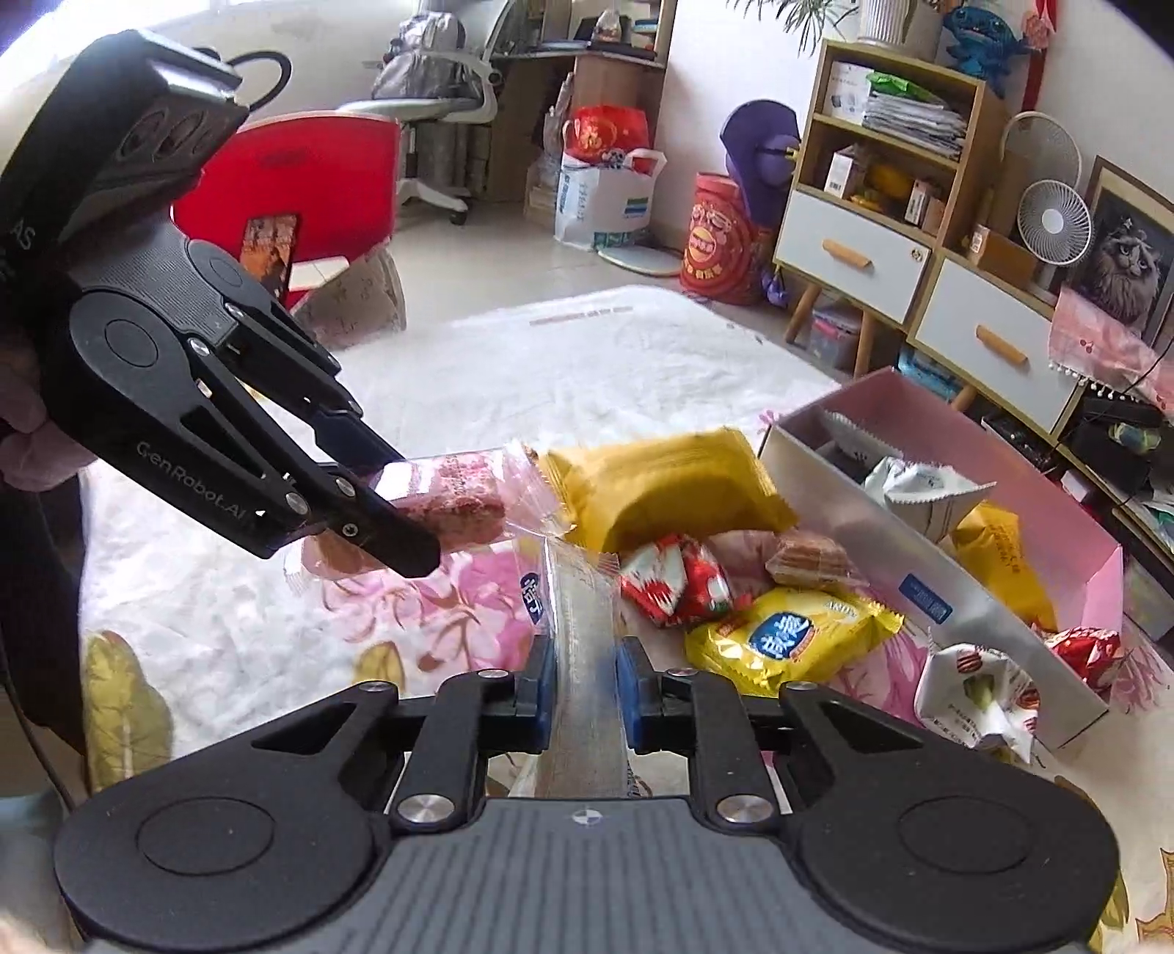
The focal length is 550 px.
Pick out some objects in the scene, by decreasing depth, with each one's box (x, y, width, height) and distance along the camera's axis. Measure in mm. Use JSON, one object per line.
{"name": "white shopping bag", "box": [555, 149, 112, 100], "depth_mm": 1555}
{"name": "wooden storage cabinet", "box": [775, 192, 155, 132], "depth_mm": 972}
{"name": "wooden storage cabinet", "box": [909, 258, 169, 176], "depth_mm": 819}
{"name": "red chair", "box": [173, 112, 227, 153], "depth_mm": 458}
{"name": "yellow snack packet", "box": [950, 502, 109, 131], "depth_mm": 260}
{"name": "yellow snack packet", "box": [540, 429, 257, 124], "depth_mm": 239}
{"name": "red wrapped candy", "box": [620, 534, 114, 93], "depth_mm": 229}
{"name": "yellow snack packet", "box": [685, 588, 218, 108], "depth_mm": 215}

